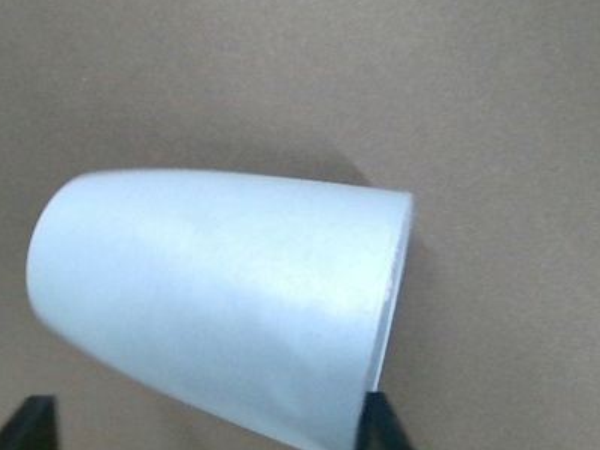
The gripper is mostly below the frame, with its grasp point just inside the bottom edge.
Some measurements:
The light-blue cup: offset from the fingertips, in the hand frame? Answer: 9mm to the right / 47mm up / 23mm back.
